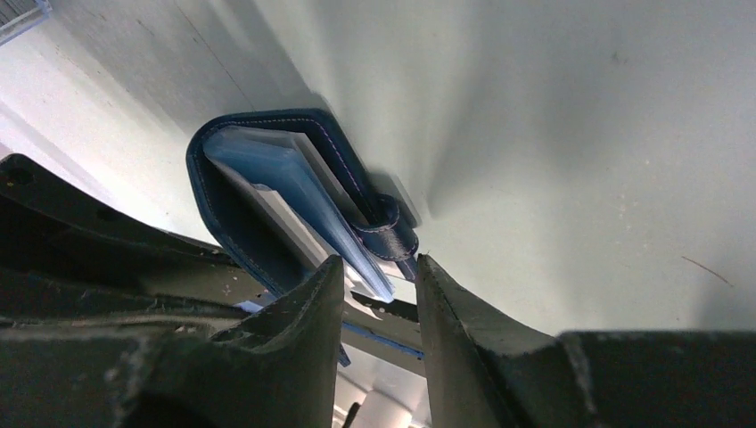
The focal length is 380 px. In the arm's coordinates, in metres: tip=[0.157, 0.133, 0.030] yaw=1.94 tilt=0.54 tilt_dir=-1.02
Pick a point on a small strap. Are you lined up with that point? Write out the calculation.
Small strap: at (390, 238)
Where the gripper would land: (390, 242)
Gap right in the image ≈ -0.001 m
Gap up in the image ≈ 0.004 m
Image right, in the arm's axes = (cos(yaw), sin(yaw)) = (cos(1.94), sin(1.94)) = (-0.361, 0.933)
Image up, in the arm's axes = (-sin(yaw), cos(yaw)) = (-0.933, -0.361)
Move = gap right × image right + gap up × image up = -0.001 × (-0.361, 0.933) + 0.004 × (-0.933, -0.361) = (-0.003, -0.002) m
New position = tip + move = (0.157, 0.133) + (-0.003, -0.002) = (0.154, 0.131) m
Length of the move = √((-0.003)² + (-0.002)²) = 0.004 m
Lined up (within 0.02 m)? 0.004 < 0.02, so yes
